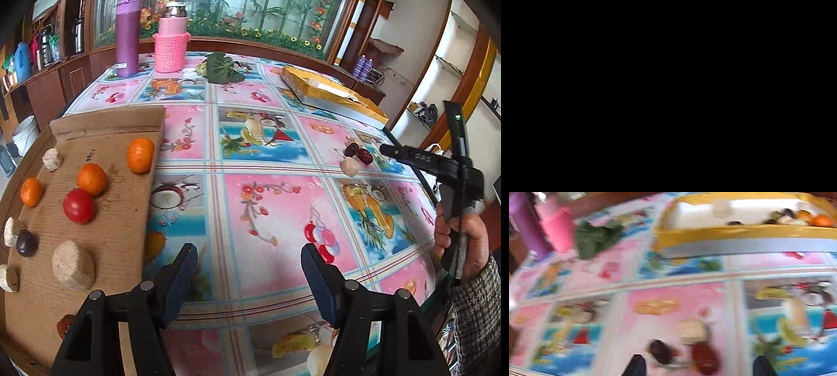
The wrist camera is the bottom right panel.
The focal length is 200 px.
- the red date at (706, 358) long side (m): 0.031
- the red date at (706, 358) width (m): 0.021
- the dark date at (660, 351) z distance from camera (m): 0.187
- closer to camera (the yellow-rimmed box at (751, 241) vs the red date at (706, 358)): red date
